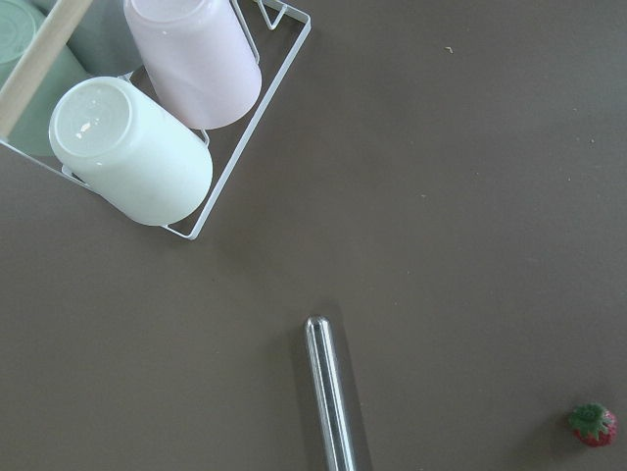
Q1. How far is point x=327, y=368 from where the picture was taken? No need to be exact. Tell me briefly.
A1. The z-distance from the camera to point x=327, y=368 is 36 cm.

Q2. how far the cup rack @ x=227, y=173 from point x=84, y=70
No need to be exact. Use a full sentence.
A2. The direct distance between the cup rack @ x=227, y=173 and point x=84, y=70 works out to 13 cm.

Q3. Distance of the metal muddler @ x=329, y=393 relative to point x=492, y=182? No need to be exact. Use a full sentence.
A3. In the real scene, point x=492, y=182 and the metal muddler @ x=329, y=393 are separated by 23 cm, point to point.

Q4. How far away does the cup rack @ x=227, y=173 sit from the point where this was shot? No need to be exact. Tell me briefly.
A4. The depth at the cup rack @ x=227, y=173 is 40 cm.

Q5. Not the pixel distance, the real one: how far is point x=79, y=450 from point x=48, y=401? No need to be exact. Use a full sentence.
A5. The vector from point x=79, y=450 to point x=48, y=401 has a length of 5 cm.

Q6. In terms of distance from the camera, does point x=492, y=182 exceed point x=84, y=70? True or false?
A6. True.

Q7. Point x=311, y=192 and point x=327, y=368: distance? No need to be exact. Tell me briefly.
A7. The distance separating point x=311, y=192 and point x=327, y=368 is roughly 15 cm.

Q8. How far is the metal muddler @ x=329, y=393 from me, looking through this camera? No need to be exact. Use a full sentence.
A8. The camera is separated from the metal muddler @ x=329, y=393 by 36 cm.

